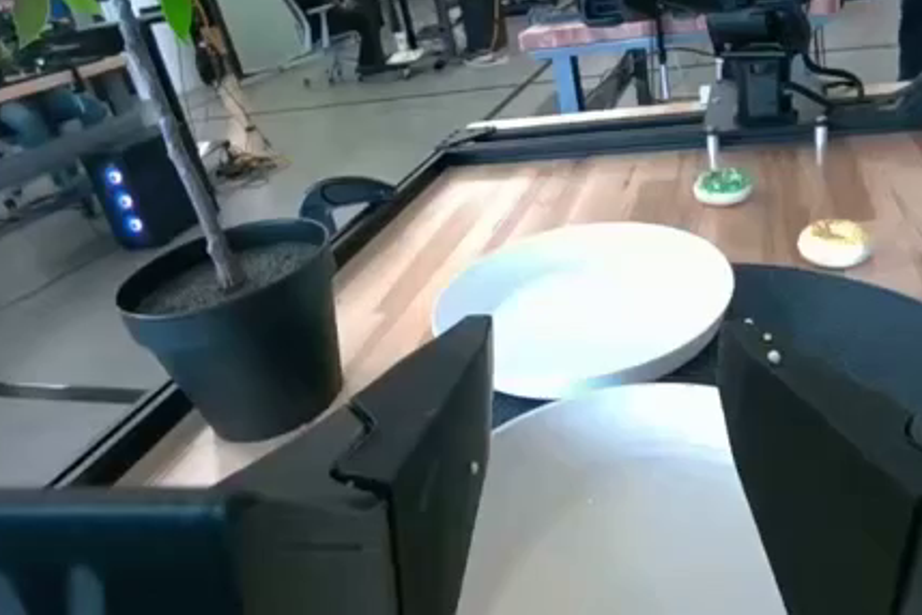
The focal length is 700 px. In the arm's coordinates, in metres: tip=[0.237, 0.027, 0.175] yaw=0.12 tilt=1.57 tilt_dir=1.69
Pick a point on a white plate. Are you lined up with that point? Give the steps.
White plate: pixel (602, 293)
Going straight down, the gripper lands: below the image
Offset right in the image ≈ -0.004 m
Offset up in the image ≈ 0.343 m
Image right, in the arm's axes = (cos(yaw), sin(yaw)) = (cos(0.12), sin(0.12)) = (0.993, 0.120)
Image up, in the arm's axes = (-sin(yaw), cos(yaw)) = (-0.120, 0.993)
Move = offset right * image right + offset up * image up = -0.004 * (0.993, 0.120) + 0.343 * (-0.120, 0.993) = (-0.045, 0.340) m
Target = tip + move = (0.237, 0.027) + (-0.045, 0.340) = (0.192, 0.367) m
Distance to move = sqrt((-0.045)^2 + 0.340^2) = 0.343 m
Lined up (within 0.02 m)? 0.343 >= 0.02, so no
